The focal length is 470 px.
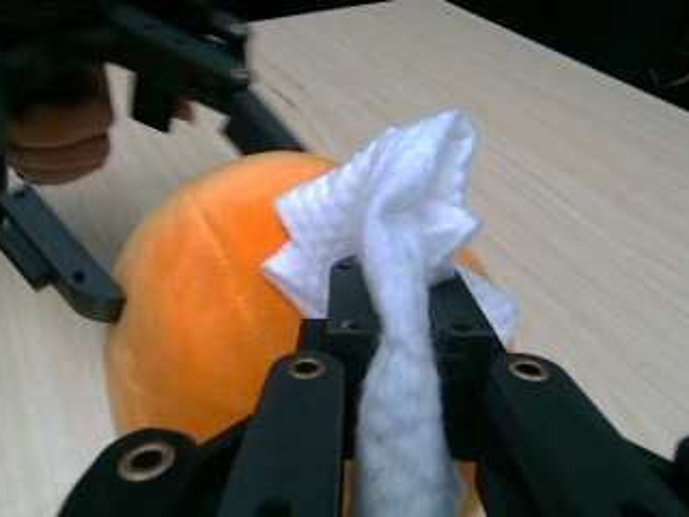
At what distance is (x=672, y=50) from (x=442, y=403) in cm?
186.6

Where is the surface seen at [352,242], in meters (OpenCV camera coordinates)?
(0.002, -0.004, 0.104)

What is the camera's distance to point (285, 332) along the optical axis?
0.104 meters

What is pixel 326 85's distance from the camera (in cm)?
44.4

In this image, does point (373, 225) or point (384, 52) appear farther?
point (384, 52)

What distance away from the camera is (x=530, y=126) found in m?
0.413

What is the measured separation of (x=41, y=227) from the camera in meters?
0.127

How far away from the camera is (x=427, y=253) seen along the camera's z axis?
0.307 feet

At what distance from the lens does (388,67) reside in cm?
48.1

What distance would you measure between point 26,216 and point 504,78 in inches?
18.41

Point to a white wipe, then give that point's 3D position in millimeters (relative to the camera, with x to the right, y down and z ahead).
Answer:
[392, 216], at (10, -8, 95)

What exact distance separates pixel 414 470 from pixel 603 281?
26.0cm

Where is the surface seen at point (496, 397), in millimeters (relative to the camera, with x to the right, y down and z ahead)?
(21, 19, 65)

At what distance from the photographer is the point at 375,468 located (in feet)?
0.225

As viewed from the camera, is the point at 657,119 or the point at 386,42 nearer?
the point at 657,119

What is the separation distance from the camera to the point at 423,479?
0.068m

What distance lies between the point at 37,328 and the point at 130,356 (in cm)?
15.7
